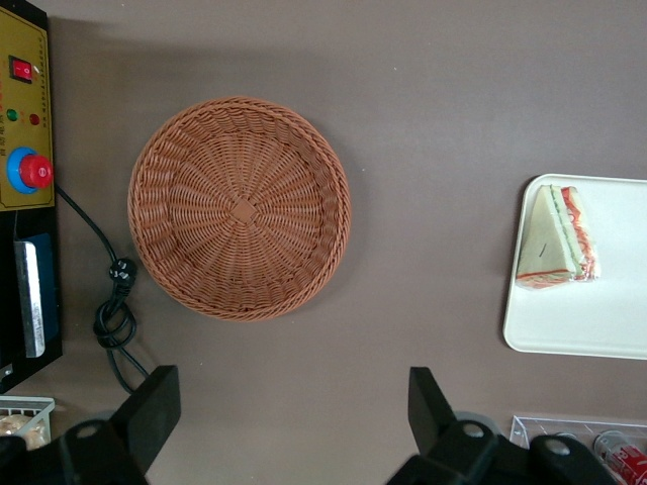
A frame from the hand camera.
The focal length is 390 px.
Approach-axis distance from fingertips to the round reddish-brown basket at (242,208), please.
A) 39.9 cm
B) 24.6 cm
A)
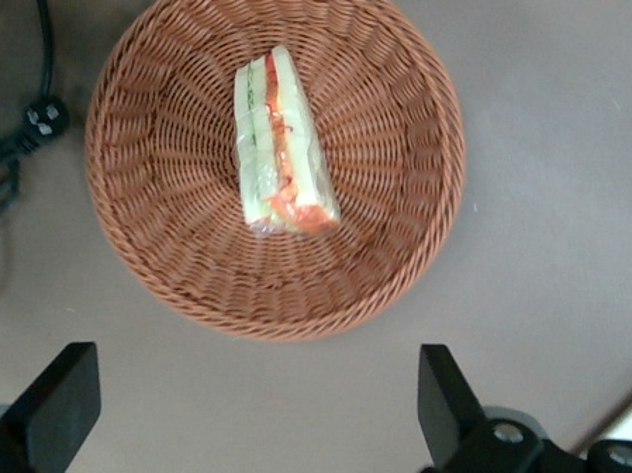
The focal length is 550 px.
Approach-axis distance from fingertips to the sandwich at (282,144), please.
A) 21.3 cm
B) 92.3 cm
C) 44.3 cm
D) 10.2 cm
A)
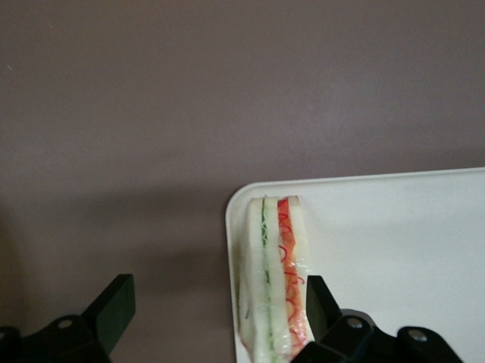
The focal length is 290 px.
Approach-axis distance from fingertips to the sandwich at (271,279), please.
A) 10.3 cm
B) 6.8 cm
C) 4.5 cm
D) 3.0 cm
B)
